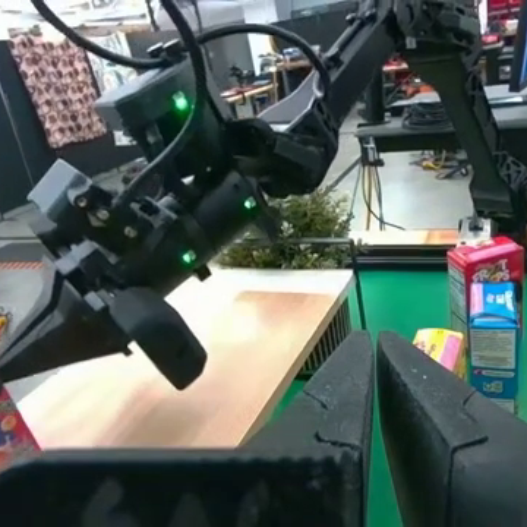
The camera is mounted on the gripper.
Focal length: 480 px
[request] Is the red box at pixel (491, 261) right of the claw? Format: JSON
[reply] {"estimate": true}
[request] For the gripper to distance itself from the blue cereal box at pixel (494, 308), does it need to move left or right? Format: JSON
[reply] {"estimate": "left"}
